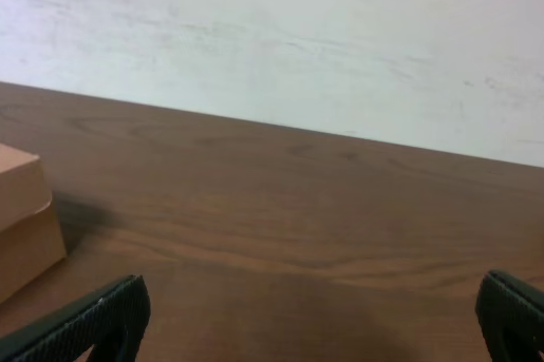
Tell me the gap between the fingertips and the box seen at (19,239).
(1) 26.1cm
(2) 7.9cm
(3) 14.3cm
(4) 4.3cm
1
